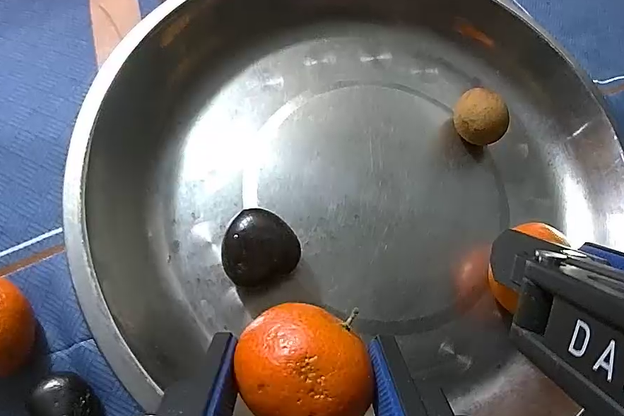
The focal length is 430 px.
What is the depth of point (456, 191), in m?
0.174
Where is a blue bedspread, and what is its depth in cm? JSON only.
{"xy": [6, 50], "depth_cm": 17.6}
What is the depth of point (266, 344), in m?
0.098
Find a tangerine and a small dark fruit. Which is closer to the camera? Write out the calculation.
Tangerine: at (304, 375), depth ≈ 9.3 cm
Small dark fruit: at (261, 251), depth ≈ 13.9 cm
Depths: 9.3 < 13.9
Closer: tangerine
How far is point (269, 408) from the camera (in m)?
0.094
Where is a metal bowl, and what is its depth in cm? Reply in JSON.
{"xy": [297, 85], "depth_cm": 18.4}
